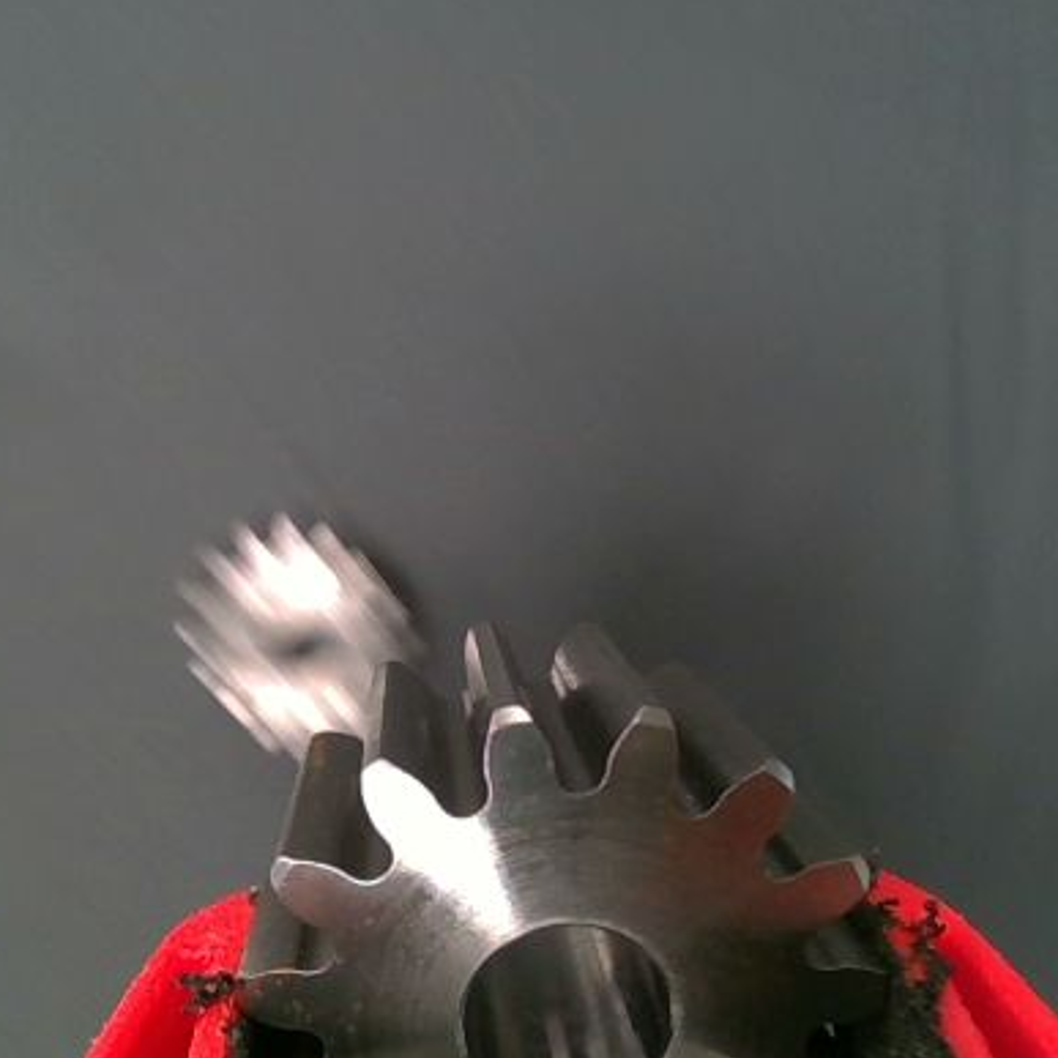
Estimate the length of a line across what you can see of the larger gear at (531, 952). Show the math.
Real span ≈ 4.3 cm
Endpoints: (271, 884), (827, 1030)
Apparent span = √((827 - 271)² + (1030 - 884)²) = 575 px
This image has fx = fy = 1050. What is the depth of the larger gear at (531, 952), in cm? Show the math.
Depth = focal length × real span / apparent span = 1050 × 4.3 / 575 = 7.9 cm
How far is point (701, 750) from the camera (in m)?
0.082
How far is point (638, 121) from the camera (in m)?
0.212
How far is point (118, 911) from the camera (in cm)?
25.2
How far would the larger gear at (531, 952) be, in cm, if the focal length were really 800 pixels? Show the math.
Depth = focal length × real span / apparent span = 800 × 4.3 / 575 = 6.0 cm
